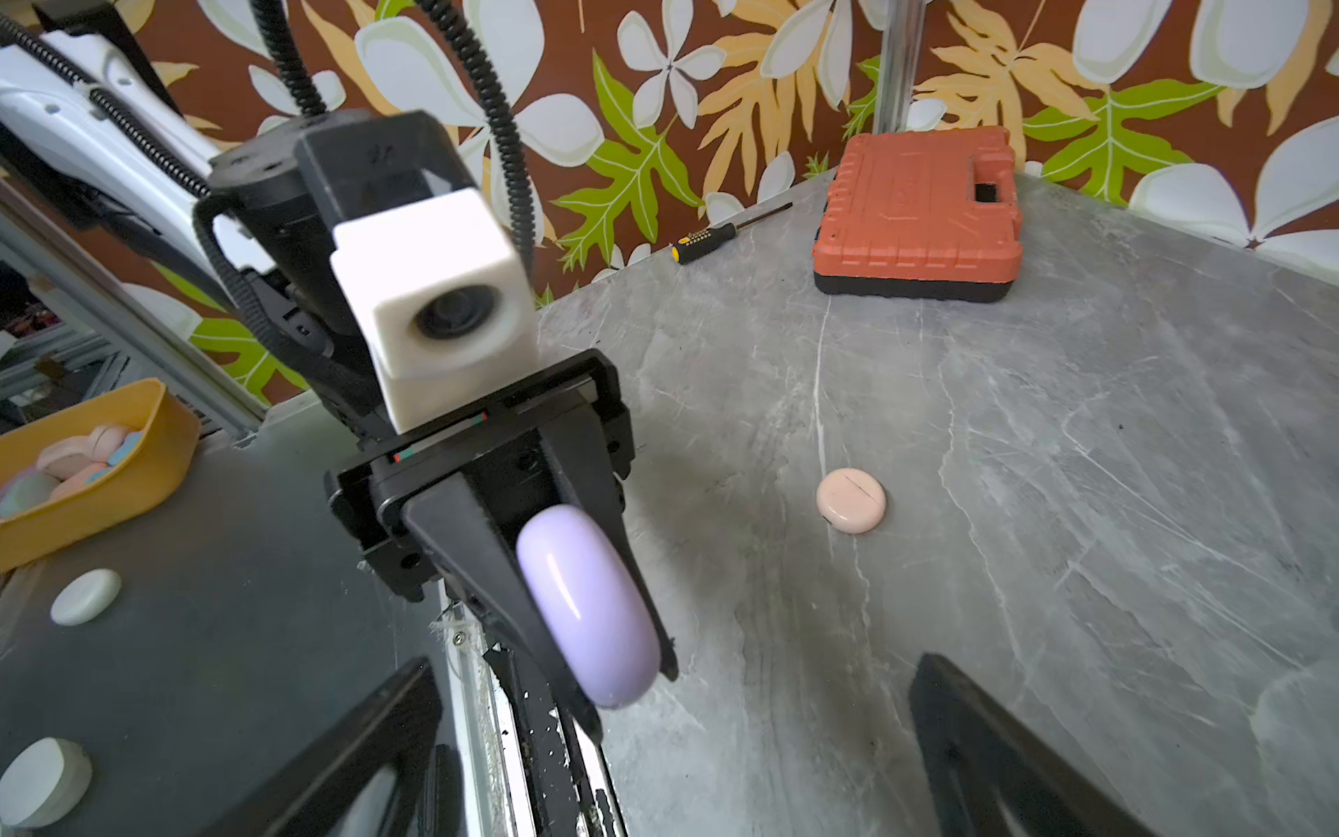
Input: What is the Euclidean distance between the yellow bin at (x=109, y=464) and the lavender case at (x=586, y=602)? Measure in millimeters.
Output: 741 mm.
Input: Measure the width of the lavender case at (x=586, y=602) from the image. Measure in millimeters.
Output: 23 mm.
Input: I need to know which of the yellow bin at (x=109, y=464) and the lavender case at (x=586, y=602) is farther from the camera.
Output: The yellow bin.
